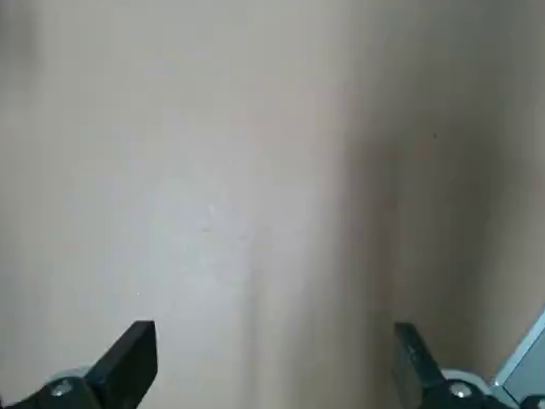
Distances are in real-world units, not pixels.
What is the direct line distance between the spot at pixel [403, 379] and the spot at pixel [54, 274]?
roughly 63.7cm
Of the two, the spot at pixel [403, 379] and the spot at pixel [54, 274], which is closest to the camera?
the spot at pixel [403, 379]
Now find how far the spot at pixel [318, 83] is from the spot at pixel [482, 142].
roughly 26.3cm
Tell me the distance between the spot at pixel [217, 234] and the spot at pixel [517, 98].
roughly 49.6cm
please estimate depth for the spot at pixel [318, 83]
roughly 59.0cm
